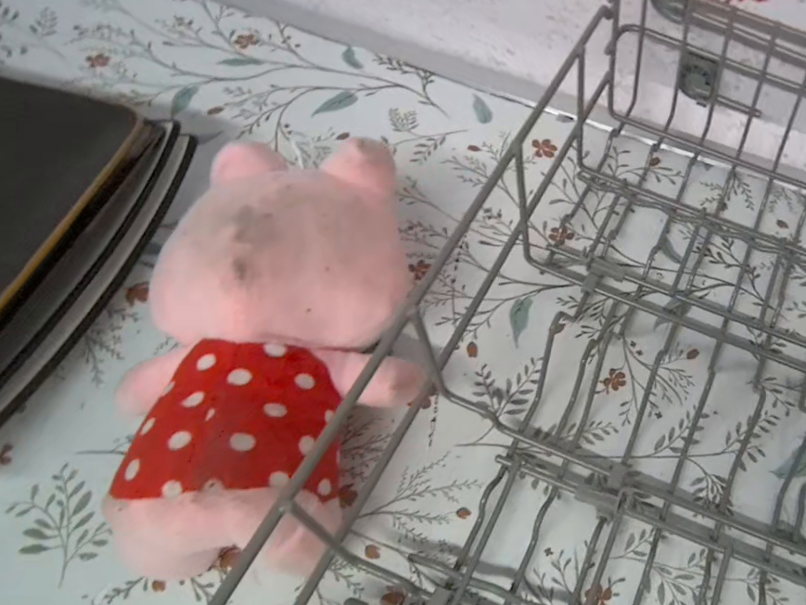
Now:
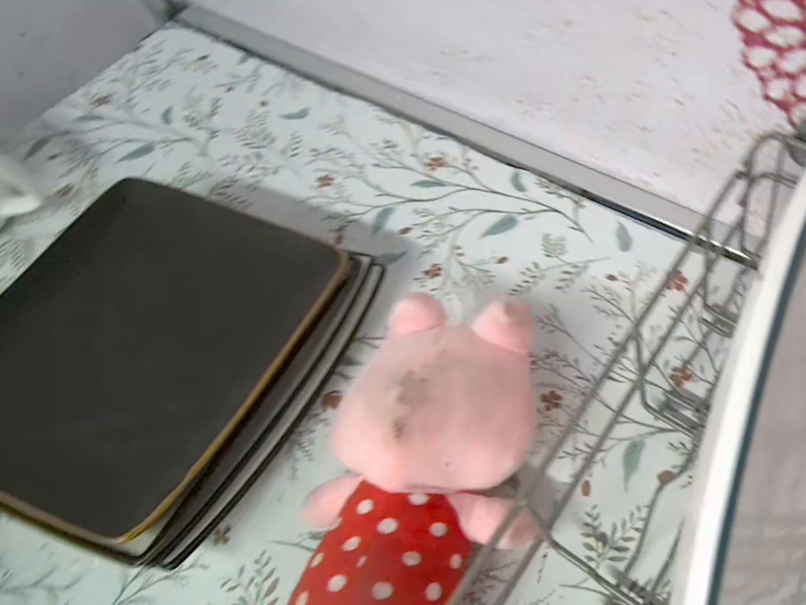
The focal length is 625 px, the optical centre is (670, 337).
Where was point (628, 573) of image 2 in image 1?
[529, 422]
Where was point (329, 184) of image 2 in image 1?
[105, 63]
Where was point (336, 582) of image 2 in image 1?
[178, 439]
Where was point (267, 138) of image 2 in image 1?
[6, 14]
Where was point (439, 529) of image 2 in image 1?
[306, 381]
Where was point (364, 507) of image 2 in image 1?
[205, 362]
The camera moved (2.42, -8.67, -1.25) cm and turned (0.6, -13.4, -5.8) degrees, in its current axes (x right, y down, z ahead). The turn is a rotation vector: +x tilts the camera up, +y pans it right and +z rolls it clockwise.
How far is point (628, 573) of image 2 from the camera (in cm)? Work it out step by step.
In image 1: (529, 422)
Lens distortion: small, but non-square pixels can throw off triangulation
Estimated depth ≈ 36.3 cm
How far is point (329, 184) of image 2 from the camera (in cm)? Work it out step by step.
In image 1: (105, 63)
Lens distortion: small, but non-square pixels can throw off triangulation
Estimated depth ≈ 52.7 cm
